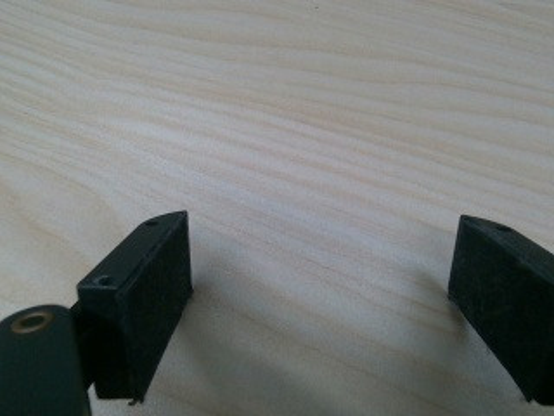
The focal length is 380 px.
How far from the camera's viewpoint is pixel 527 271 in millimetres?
66

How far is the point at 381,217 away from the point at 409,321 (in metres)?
0.03

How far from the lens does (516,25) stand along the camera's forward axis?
0.545ft

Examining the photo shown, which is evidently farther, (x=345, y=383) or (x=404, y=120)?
(x=404, y=120)

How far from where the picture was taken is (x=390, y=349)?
96 mm

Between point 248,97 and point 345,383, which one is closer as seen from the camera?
point 345,383

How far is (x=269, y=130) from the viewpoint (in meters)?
0.13

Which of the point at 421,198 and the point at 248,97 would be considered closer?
the point at 421,198

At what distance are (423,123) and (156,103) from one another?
98 millimetres

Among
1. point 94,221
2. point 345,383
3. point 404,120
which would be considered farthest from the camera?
point 404,120

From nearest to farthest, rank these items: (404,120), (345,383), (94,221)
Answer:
(345,383) → (94,221) → (404,120)

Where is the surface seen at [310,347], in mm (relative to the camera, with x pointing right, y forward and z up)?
(9, 97, -36)

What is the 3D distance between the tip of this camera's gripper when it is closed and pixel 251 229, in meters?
0.02

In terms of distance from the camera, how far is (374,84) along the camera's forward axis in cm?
14.6

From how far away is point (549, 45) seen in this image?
159mm

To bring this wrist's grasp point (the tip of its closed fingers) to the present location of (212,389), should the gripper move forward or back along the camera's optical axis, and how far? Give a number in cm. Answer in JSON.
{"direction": "back", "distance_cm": 2.1}

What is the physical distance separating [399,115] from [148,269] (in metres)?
0.11

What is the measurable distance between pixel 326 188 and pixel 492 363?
0.217ft

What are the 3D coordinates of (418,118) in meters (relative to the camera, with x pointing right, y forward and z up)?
(0.052, 0.137, 0.033)

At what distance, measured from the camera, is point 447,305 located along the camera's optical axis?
4.03 inches

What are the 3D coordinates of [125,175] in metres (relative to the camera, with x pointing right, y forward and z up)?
(-0.049, 0.123, 0.010)

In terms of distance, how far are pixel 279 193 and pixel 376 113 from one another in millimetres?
50

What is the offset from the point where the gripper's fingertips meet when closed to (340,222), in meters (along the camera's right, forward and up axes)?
(0.009, 0.003, 0.002)

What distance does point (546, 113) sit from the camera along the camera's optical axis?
0.14 m

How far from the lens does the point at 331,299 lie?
10.3cm

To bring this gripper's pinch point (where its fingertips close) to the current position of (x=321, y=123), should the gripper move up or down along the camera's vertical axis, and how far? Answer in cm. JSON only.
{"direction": "up", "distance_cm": 3.7}

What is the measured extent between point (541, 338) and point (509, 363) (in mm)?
10
